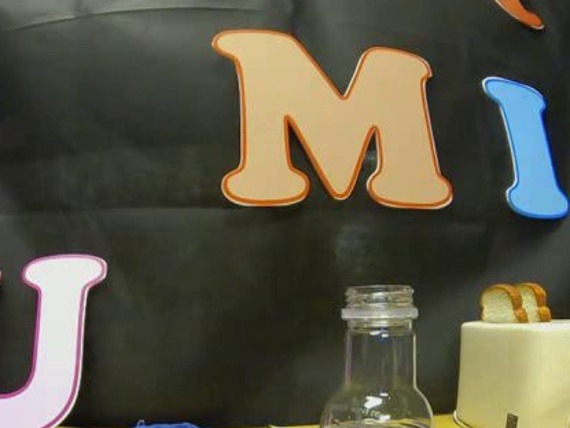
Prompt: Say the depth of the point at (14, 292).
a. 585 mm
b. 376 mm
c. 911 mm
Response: a

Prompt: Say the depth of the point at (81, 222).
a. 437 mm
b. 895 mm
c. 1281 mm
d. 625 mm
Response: d

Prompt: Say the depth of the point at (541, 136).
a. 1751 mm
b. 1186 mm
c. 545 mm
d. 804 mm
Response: d

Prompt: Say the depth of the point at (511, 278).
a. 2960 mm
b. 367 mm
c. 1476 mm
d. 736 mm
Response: d

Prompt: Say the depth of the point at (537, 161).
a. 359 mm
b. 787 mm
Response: b

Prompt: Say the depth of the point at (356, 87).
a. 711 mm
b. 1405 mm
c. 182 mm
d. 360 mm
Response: a

